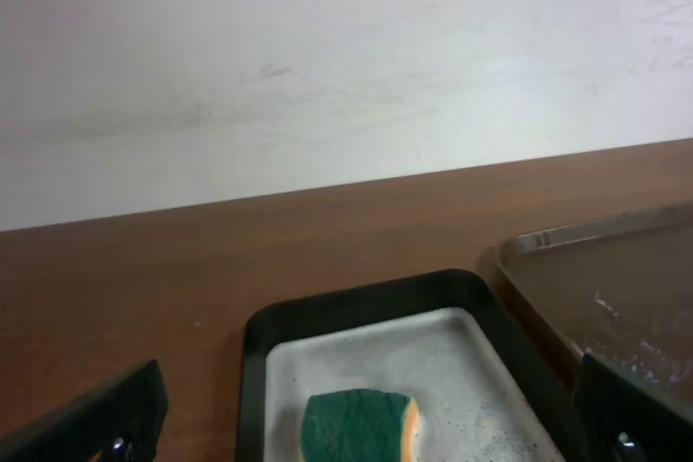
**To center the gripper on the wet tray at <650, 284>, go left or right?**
Right

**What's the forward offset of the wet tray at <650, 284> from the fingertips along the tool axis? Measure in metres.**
About 0.24 m

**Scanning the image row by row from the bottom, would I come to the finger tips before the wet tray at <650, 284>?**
Yes

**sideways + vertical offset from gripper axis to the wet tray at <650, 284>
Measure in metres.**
Right 0.25 m, then down 0.13 m

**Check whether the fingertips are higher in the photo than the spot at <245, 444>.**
Yes

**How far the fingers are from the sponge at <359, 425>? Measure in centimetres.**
About 16 cm

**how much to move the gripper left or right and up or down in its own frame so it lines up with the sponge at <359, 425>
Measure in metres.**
Left 0.01 m, then down 0.13 m

